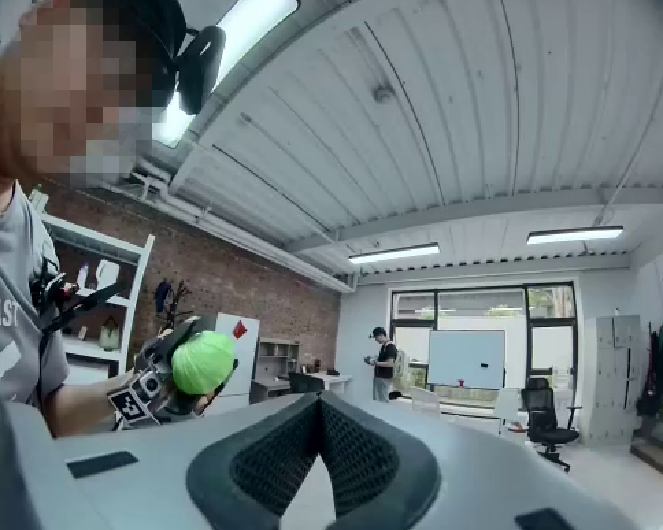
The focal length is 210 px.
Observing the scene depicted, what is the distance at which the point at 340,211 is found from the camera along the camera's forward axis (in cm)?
261.2

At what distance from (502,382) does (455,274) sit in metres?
2.040

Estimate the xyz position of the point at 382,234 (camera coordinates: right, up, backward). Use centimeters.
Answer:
(65.2, 38.8, -264.2)

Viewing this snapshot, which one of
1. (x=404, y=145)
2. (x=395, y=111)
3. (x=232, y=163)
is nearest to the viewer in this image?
(x=395, y=111)

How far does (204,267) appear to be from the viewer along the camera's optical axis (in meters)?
2.498

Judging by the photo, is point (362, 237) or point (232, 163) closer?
point (232, 163)

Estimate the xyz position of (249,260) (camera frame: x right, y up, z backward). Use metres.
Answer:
(-1.252, 0.080, -3.085)

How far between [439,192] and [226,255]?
277.7 cm

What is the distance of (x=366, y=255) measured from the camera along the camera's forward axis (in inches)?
116.34

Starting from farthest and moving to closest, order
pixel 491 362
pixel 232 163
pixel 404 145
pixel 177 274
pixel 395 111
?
1. pixel 491 362
2. pixel 177 274
3. pixel 232 163
4. pixel 404 145
5. pixel 395 111

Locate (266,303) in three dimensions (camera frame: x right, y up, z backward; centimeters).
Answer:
(-105.5, -61.2, -323.5)

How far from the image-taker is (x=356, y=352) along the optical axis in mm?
4327

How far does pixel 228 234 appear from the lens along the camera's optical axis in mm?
2524

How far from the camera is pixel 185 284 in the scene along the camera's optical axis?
2260 mm

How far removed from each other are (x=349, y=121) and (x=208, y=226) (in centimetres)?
195.0

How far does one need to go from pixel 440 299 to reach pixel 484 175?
285.9 centimetres

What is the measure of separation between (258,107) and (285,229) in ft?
6.321

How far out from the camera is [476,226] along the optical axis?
2.458 m

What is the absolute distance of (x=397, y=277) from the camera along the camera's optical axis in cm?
424.6

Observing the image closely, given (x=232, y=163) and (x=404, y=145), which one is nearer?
(x=404, y=145)

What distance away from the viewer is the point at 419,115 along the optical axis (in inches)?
52.30

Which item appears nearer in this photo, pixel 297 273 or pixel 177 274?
pixel 177 274

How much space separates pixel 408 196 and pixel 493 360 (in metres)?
2.958
